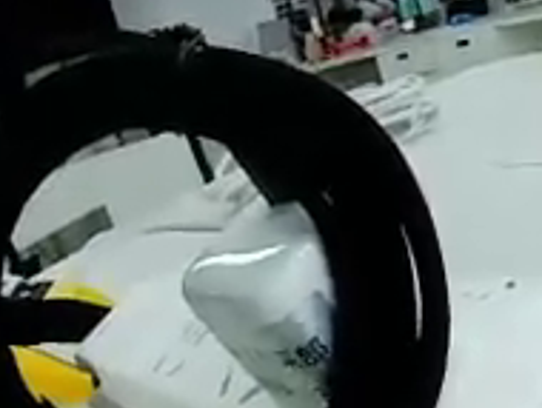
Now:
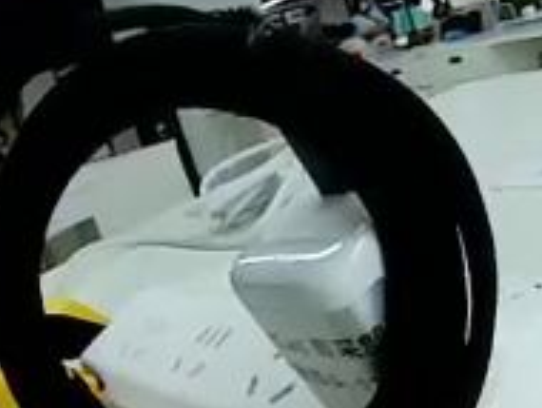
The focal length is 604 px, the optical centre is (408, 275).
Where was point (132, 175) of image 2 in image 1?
[143, 163]
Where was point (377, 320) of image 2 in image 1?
moved
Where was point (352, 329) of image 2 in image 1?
moved
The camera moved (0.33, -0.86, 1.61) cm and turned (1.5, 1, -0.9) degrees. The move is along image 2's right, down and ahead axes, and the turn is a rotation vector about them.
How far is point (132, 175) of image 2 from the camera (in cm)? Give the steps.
Same point in image 1: (143, 163)
Lens distortion: too large to triangulate
Depth ≈ 198.0 cm
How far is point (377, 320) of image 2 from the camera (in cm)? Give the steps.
Same point in image 1: it moved, so can't triangulate
Depth ≈ 10.2 cm
